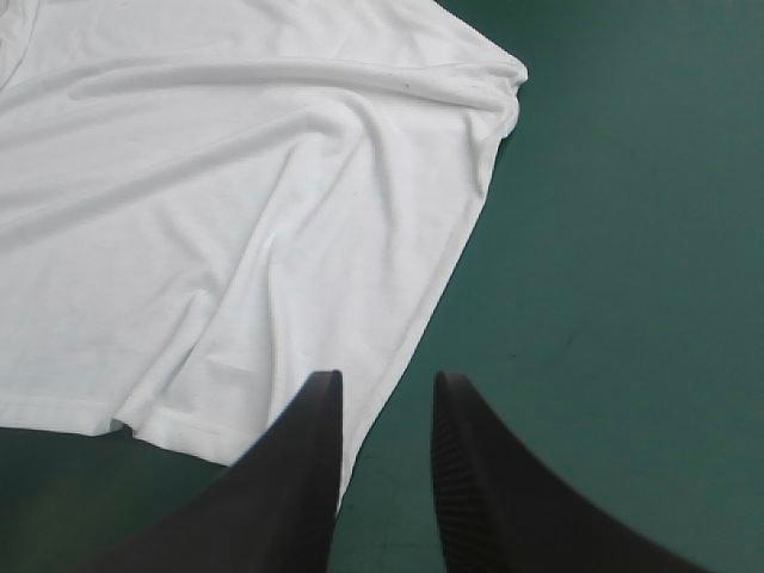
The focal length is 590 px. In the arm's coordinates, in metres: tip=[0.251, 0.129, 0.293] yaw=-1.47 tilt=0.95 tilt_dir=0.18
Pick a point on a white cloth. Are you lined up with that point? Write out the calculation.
White cloth: at (245, 182)
Going straight down, the gripper lands at: (420, 554)
Error right in the image ≈ -0.124 m
Error up in the image ≈ 0.247 m
Image right, in the arm's axes = (cos(yaw), sin(yaw)) = (cos(-1.47), sin(-1.47)) = (0.101, -0.995)
Image up, in the arm's axes = (-sin(yaw), cos(yaw)) = (0.995, 0.101)
Move = error right × image right + error up × image up = -0.124 × (0.101, -0.995) + 0.247 × (0.995, 0.101) = (0.233, 0.148) m
New position = tip + move = (0.251, 0.129) + (0.233, 0.148) = (0.484, 0.277) m
Length of the move = √(0.233² + 0.148²) = 0.276 m
Lined up (within 0.02 m)? 0.276 ≥ 0.02, so no
